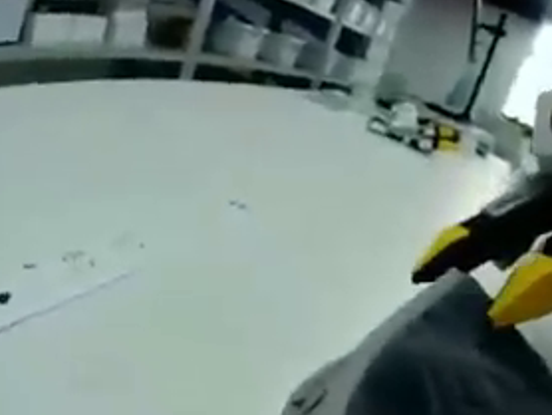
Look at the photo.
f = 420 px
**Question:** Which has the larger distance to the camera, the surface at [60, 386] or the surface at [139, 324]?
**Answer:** the surface at [139, 324]

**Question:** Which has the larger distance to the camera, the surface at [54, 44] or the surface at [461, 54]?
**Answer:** the surface at [461, 54]

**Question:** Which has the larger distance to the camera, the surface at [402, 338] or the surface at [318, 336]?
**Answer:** the surface at [318, 336]

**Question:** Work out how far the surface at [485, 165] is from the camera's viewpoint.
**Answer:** 50.6 inches

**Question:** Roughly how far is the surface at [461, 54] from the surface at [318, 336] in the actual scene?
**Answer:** 223.6 inches

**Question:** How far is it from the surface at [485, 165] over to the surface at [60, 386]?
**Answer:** 54.8 inches

